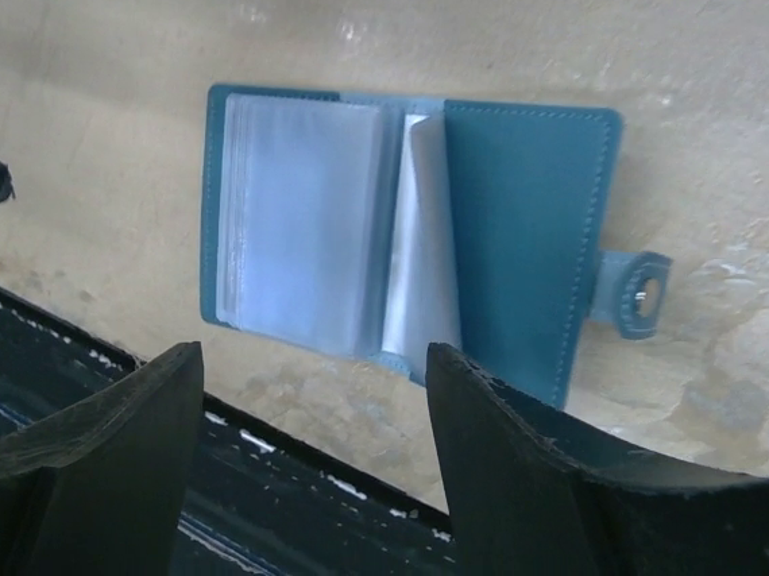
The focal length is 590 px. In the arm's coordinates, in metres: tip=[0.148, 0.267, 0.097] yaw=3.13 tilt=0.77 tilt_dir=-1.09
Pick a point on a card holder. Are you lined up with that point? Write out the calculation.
Card holder: at (402, 211)
Spot straight below the gripper: (399, 304)
Gap right in the picture ≈ 0.001 m
Gap up in the picture ≈ 0.035 m
Picture right, in the arm's axes = (cos(yaw), sin(yaw)) = (cos(3.13), sin(3.13)) = (-1.000, 0.012)
Picture up, in the arm's axes = (-sin(yaw), cos(yaw)) = (-0.012, -1.000)
Move = gap right · picture right + gap up · picture up = 0.001 · (-1.000, 0.012) + 0.035 · (-0.012, -1.000) = (-0.001, -0.035) m
Target = tip + move = (0.148, 0.267) + (-0.001, -0.035) = (0.147, 0.232) m
Length of the move = √((-0.001)² + (-0.035)²) = 0.035 m
Lined up (within 0.02 m)? 0.035 ≥ 0.02, so no
